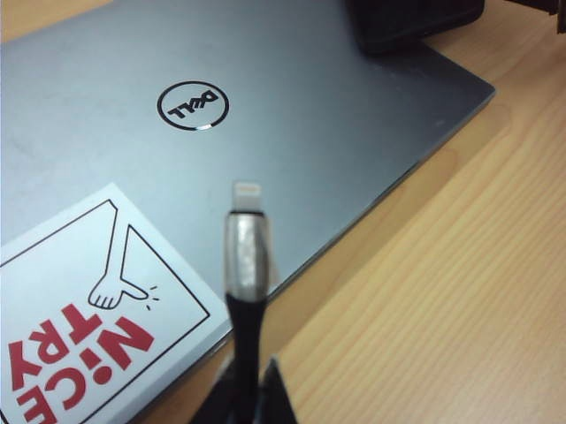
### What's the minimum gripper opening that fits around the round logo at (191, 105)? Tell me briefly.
The true width of the round logo at (191, 105) is 0.040 m.

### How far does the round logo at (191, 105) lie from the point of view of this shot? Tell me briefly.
Seen from the camera, the round logo at (191, 105) lies at a depth of 0.232 m.

